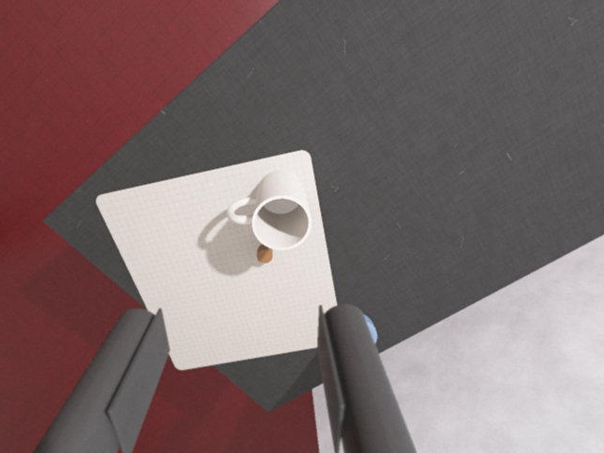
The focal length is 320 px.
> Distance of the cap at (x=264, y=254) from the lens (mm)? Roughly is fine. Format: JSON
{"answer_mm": 486}
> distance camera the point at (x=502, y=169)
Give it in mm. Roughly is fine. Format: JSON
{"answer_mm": 481}
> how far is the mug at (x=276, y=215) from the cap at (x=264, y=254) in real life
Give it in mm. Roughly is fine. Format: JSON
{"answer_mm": 64}
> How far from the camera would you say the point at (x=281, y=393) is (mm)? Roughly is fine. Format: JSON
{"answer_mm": 642}
